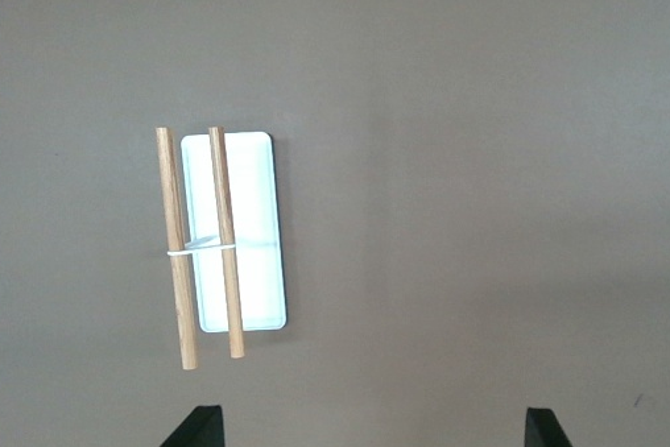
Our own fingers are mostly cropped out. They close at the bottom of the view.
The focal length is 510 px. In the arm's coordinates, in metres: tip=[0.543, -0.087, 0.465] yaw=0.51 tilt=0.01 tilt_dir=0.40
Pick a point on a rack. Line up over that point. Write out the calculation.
Rack: pixel (226, 241)
Where the gripper would land: (394, 262)
Gap right in the picture ≈ -0.171 m
Gap up in the picture ≈ 0.036 m
Picture right, in the arm's axes = (cos(yaw), sin(yaw)) = (cos(0.51), sin(0.51)) = (0.873, 0.488)
Picture up, in the arm's axes = (-sin(yaw), cos(yaw)) = (-0.488, 0.873)
Move = gap right × picture right + gap up × picture up = -0.171 × (0.873, 0.488) + 0.036 × (-0.488, 0.873) = (-0.167, -0.052) m
New position = tip + move = (0.543, -0.087) + (-0.167, -0.052) = (0.376, -0.139) m
Length of the move = √((-0.167)² + (-0.052)²) = 0.175 m
Lined up before moving (within 0.02 m)? 0.175 ≥ 0.02, so no
